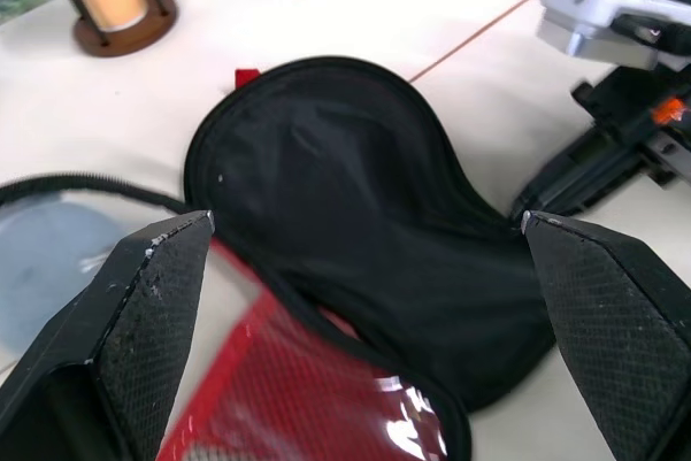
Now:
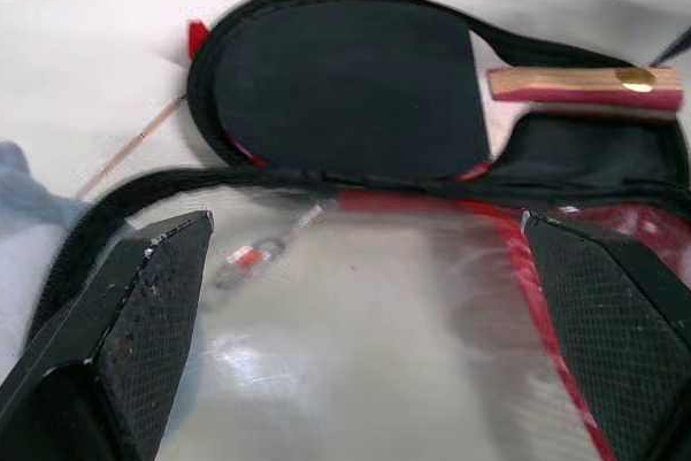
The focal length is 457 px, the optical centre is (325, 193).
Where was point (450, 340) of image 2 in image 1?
hidden
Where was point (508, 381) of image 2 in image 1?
hidden
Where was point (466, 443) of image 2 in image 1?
hidden
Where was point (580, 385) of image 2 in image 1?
on the gripper
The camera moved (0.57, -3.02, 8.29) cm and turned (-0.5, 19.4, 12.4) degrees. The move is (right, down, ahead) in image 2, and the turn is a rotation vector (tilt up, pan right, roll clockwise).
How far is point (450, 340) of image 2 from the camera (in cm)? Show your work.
Same point in image 1: hidden, so can't triangulate
Depth by eye ≈ 18.1 cm
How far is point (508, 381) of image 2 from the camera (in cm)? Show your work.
Same point in image 1: hidden, so can't triangulate
Depth by eye ≈ 17.3 cm
